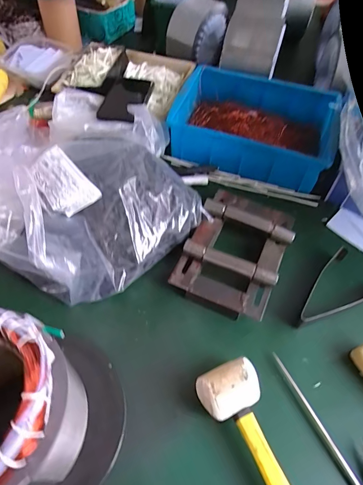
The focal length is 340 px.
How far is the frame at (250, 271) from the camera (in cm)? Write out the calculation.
Opposite edges: (254, 201), (213, 305)
Actual span ≈ 16.5 cm
Span in pixels = √((254 − 213)² + (305 − 201)²) = 112 px
Depth = focal length × actual span ÷ span in pixels = 340 × 16.5 ÷ 112 = 50.1 cm
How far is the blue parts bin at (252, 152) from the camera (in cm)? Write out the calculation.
Opposite edges: (168, 113), (337, 149)
Actual span ≈ 33.1 cm
Span in pixels = √((337 − 168)² + (149 − 113)²) = 173 px
Depth = focal length × actual span ÷ span in pixels = 340 × 33.1 ÷ 173 = 65.1 cm
